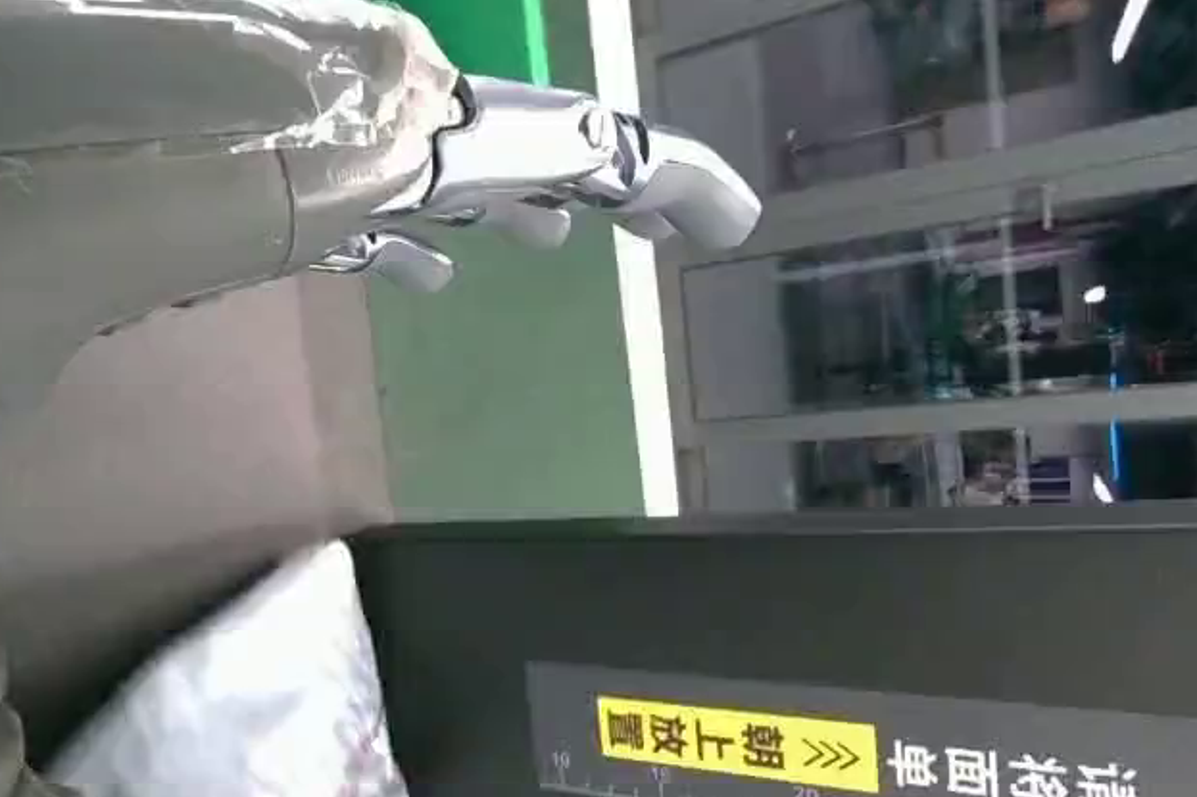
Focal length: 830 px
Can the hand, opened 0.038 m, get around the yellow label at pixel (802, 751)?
yes

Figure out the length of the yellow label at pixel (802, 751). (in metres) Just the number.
0.090

